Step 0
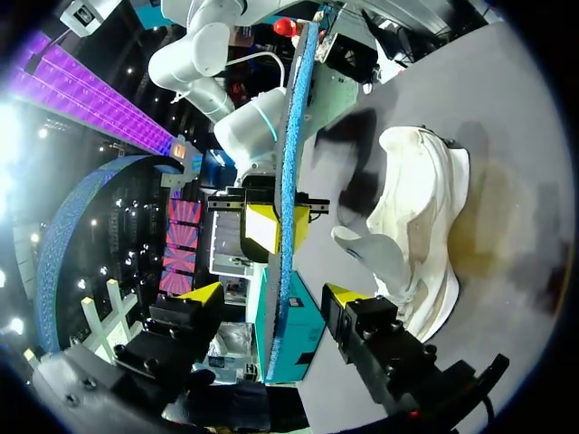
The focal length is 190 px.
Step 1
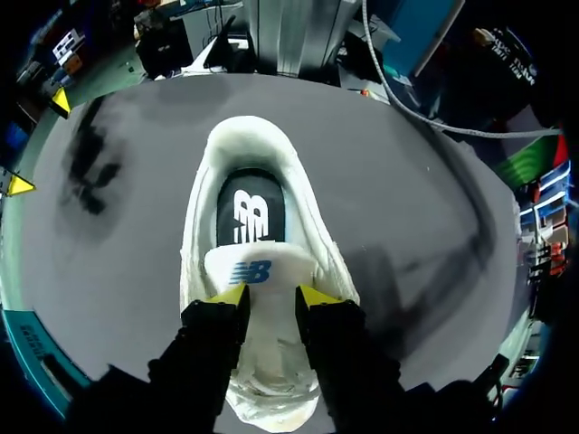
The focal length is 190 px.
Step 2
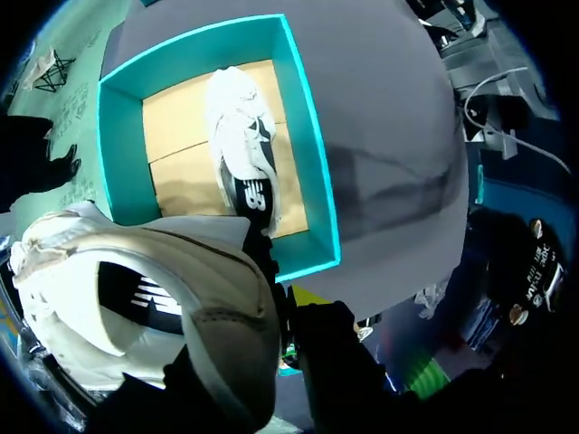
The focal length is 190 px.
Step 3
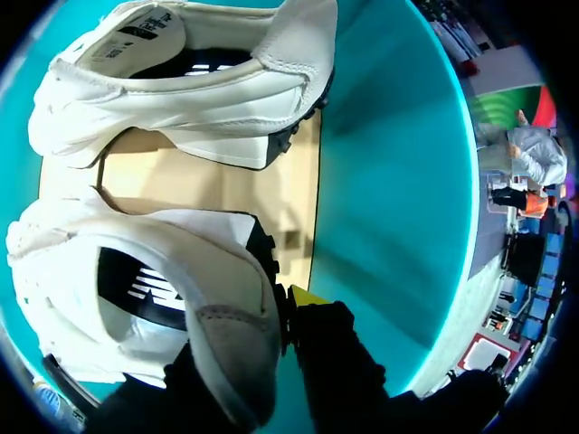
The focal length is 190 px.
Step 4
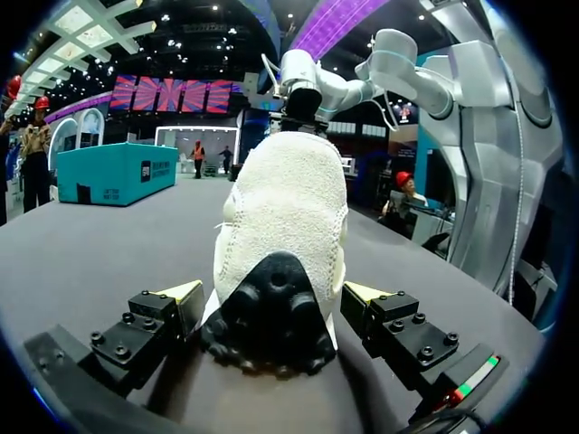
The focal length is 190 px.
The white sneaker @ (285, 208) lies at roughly 8.3 cm from the camera.
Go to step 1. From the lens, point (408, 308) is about 18.7 cm away.
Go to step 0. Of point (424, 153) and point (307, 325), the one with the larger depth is point (307, 325).
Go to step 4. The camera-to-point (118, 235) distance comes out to 20.3 cm.
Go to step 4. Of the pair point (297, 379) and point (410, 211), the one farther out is point (410, 211).
